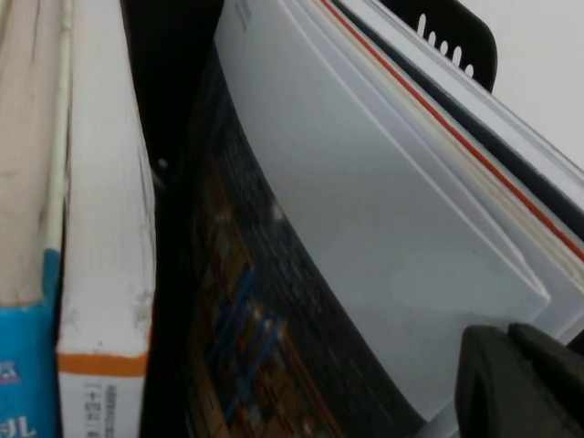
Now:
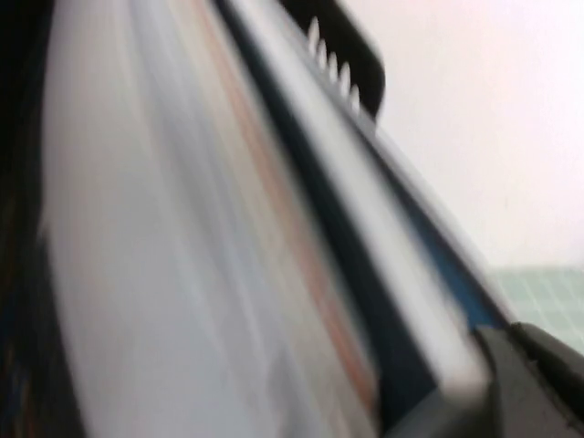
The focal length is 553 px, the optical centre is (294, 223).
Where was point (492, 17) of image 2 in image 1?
out of view
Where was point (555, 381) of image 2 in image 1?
on the gripper
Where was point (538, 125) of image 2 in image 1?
out of view
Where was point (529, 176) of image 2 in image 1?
out of view
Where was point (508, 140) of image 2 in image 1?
out of view
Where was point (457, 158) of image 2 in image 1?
out of view
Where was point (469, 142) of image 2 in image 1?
out of view
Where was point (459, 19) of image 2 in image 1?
out of view
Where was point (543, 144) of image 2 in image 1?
out of view
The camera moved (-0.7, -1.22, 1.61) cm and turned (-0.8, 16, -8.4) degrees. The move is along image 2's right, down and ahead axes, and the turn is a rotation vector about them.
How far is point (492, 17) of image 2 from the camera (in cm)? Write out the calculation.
Match in image 1: out of view, so can't triangulate
Depth ~ 37.4 cm
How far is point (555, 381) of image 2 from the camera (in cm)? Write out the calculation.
Match in image 1: it moves with the camera, so can't triangulate
Depth ~ 9.2 cm
